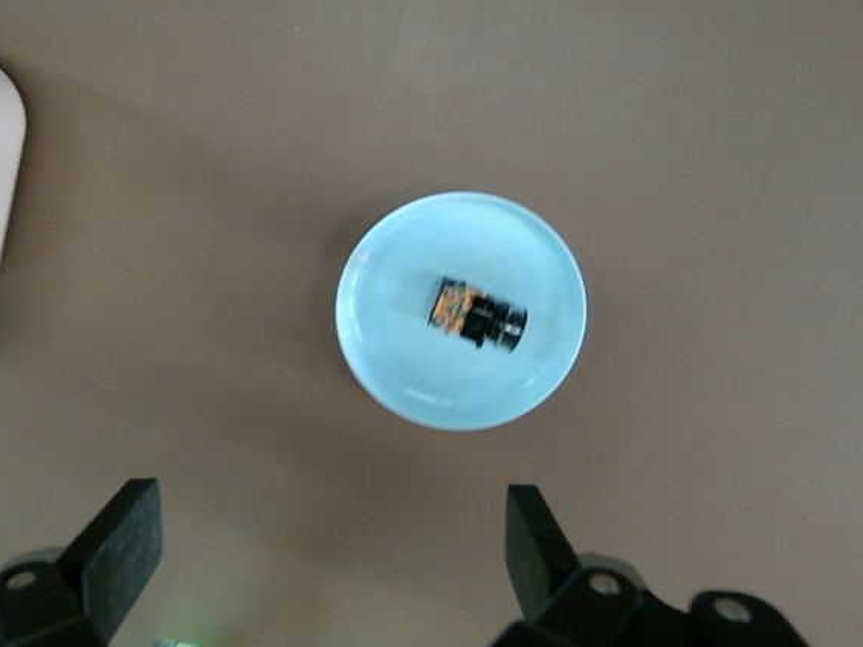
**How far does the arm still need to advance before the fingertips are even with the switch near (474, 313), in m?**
0.260 m

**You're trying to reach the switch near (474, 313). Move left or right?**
right

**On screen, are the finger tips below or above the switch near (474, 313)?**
below

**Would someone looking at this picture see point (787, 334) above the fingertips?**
yes

